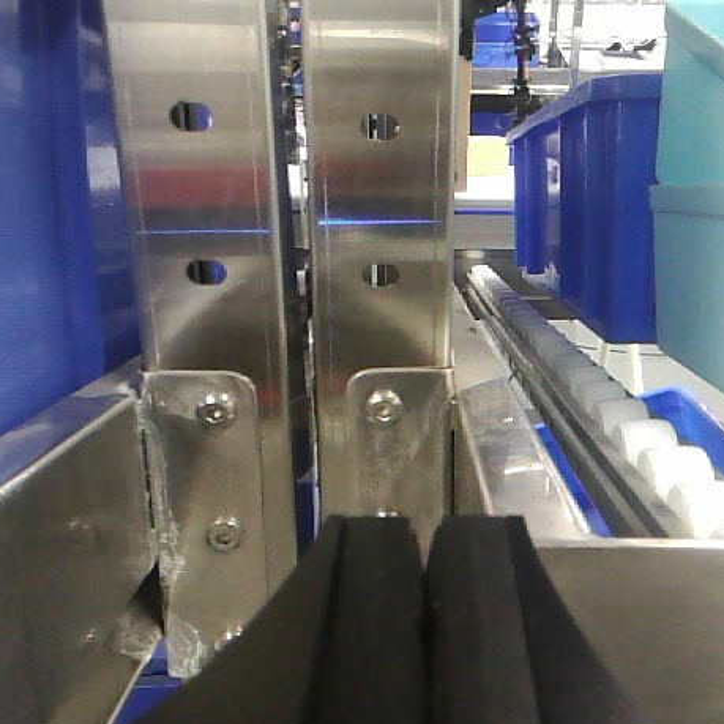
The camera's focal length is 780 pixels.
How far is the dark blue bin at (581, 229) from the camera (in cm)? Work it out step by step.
Physical span ≈ 17.7 cm
Opposite edges: (580, 318), (585, 83)
Span in pixels = √((585 − 580)² + (318 − 83)²) = 235 px
Distance = focal length × physical span / span in pixels = 780 × 17.7 / 235 = 58.7 cm
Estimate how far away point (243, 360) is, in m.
0.239
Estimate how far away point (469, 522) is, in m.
0.103
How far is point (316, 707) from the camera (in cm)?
7.3
